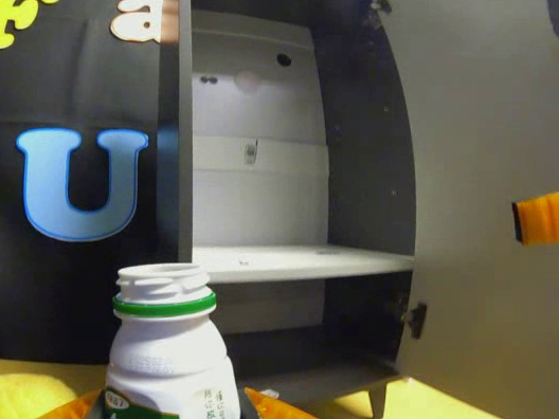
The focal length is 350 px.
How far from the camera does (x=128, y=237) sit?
1.435 ft

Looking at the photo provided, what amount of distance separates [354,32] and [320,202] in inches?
8.14

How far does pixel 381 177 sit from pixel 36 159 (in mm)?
434

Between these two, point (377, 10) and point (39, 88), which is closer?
point (377, 10)

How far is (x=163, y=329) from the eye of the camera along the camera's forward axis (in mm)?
108

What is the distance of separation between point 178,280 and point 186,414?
58 millimetres

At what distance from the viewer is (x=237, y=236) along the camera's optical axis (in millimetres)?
304

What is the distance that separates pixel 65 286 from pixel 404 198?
43.5cm

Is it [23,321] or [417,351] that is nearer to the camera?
[417,351]

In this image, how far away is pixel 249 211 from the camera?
311 mm

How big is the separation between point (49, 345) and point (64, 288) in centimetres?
10.6

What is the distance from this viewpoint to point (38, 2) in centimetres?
37.3

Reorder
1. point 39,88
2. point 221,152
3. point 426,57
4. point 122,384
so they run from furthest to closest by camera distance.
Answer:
point 39,88 → point 221,152 → point 426,57 → point 122,384

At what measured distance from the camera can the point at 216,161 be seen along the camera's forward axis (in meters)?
0.30

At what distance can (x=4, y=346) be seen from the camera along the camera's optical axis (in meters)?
0.33

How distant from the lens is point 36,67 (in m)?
0.38

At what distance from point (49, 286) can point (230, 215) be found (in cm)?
30.0

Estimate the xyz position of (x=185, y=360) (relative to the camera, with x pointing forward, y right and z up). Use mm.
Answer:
(106, -30, -61)

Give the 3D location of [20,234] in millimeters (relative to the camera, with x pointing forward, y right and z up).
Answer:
(359, -346, -34)

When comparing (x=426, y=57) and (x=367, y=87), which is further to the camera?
(x=367, y=87)

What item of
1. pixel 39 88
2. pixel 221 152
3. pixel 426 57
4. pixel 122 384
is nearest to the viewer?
pixel 122 384

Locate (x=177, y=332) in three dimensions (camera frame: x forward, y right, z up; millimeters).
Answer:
(110, -35, -51)

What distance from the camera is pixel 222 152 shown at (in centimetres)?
30.1
